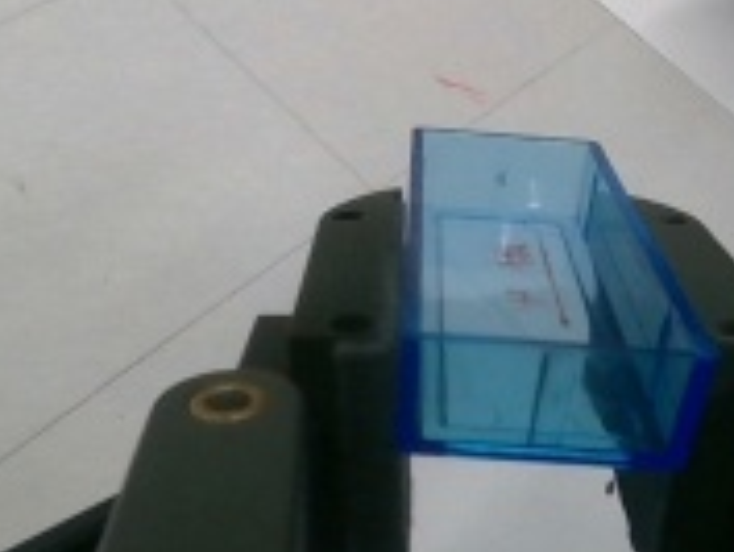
Estimate the camera's range to the spot at (263, 458).
A) 73 mm
B) 37 mm
Answer: A
Estimate the camera's range to the spot at (221, 60).
A) 362 mm
B) 233 mm
Answer: B
Estimate the camera's range to the spot at (284, 101).
A) 118 mm
B) 229 mm
Answer: B
Estimate the camera's range to the spot at (458, 412).
A) 85 mm
B) 39 mm
C) 18 mm
D) 8 mm
Answer: A
Estimate the camera's range to the spot at (226, 412).
A) 19 mm
B) 9 mm
C) 38 mm
D) 80 mm
Answer: D
Estimate the camera's range to the spot at (371, 433).
A) 143 mm
B) 86 mm
C) 238 mm
Answer: B
